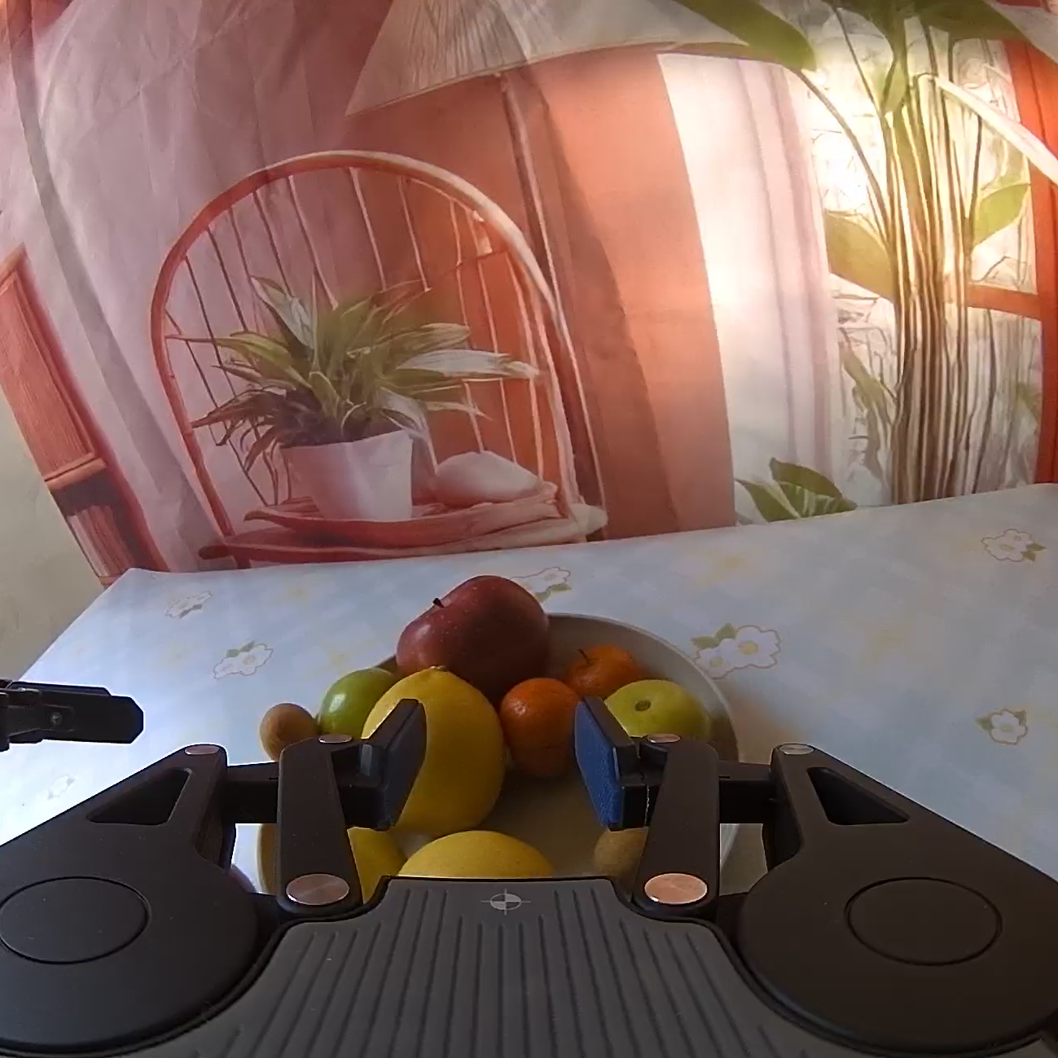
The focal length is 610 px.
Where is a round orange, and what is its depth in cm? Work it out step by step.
Location: (537, 713)
Edge pixels: (531, 775), (542, 678)
Apparent size = sqrt((542 - 531)^2 + (775 - 678)^2) = 98 px
Actual size: about 3.8 cm
Depth = focal length * actual size / apparent size = 610 * 3.8 / 98 = 23.7 cm
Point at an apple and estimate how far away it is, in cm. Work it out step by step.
Location: (487, 629)
Edge pixels: (419, 615), (547, 655)
Apparent size = sqrt((547 - 419)^2 + (655 - 615)^2) = 134 px
Actual size: about 5.7 cm
Depth = focal length * actual size / apparent size = 610 * 5.7 / 134 = 25.9 cm
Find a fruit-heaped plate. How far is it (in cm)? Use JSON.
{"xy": [550, 813], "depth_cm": 22.5}
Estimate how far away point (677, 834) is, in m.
0.068
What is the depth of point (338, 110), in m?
0.344
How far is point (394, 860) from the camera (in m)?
0.187
